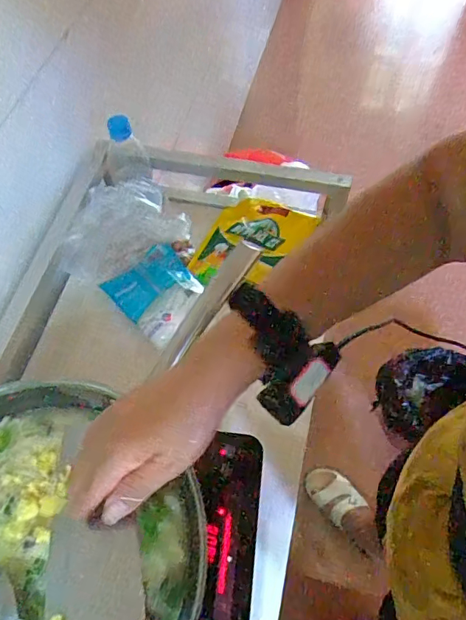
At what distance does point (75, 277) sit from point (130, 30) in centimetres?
32.9

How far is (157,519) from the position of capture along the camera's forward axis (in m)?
0.455

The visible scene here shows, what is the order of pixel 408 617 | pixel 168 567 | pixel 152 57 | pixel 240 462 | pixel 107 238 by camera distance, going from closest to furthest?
pixel 408 617
pixel 168 567
pixel 240 462
pixel 152 57
pixel 107 238

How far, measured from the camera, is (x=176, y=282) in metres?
0.671

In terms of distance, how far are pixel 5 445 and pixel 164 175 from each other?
45.1 centimetres

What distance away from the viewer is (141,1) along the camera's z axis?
0.520m

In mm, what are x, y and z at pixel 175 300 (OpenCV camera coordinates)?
(-83, -13, 665)

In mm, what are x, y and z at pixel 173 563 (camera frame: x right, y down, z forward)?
(-56, 238, 436)

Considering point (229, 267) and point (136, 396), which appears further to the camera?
point (229, 267)

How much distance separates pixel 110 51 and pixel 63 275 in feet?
1.000

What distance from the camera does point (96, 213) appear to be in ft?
2.153

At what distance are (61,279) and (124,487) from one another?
42.8cm

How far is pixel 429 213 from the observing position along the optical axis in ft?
1.038

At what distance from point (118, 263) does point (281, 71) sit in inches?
13.39

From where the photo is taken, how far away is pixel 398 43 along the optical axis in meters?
0.496

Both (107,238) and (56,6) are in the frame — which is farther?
(107,238)

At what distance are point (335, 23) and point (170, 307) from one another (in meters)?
0.394

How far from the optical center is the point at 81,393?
491 millimetres

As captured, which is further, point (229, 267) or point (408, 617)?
point (229, 267)

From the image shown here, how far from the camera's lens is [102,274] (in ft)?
2.242

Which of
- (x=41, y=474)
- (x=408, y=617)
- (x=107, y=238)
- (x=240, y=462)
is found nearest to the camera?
(x=408, y=617)

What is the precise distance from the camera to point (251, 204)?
742 mm

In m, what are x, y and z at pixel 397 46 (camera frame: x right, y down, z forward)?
(0.178, -0.284, 0.502)
